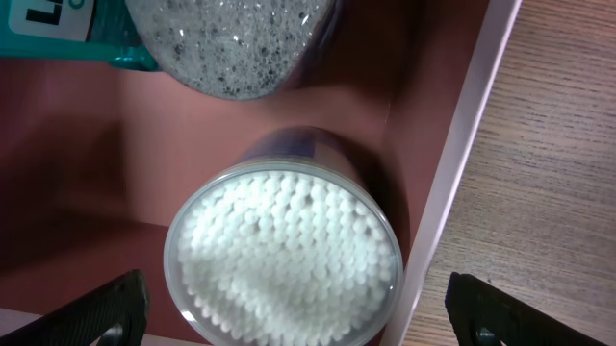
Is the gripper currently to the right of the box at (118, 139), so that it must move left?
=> yes
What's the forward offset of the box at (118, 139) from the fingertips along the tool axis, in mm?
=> 97 mm ahead.
